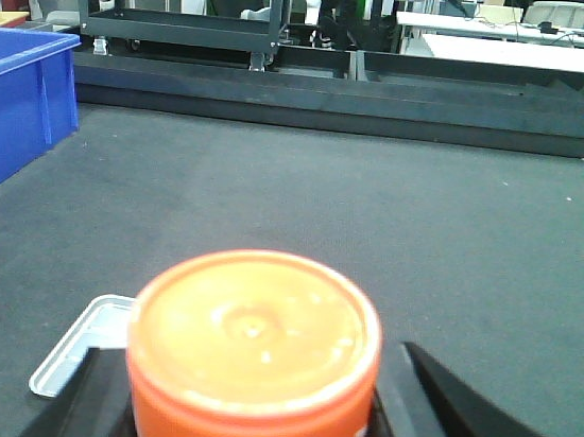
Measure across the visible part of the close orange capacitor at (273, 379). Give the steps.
Physical size: about 4.0 cm
Opposite edges: (130, 379), (376, 379)
Size in pixels = 376 - 130 = 246 px
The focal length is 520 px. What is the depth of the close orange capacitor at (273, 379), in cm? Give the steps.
Depth = focal length * physical size / size in pixels = 520 * 4.0 / 246 = 8.5 cm
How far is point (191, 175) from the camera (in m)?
0.88
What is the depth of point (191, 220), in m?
0.75
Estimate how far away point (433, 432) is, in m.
0.09
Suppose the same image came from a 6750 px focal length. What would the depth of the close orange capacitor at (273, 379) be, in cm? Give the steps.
Depth = focal length * physical size / size in pixels = 6750 * 4.0 / 246 = 109.8 cm
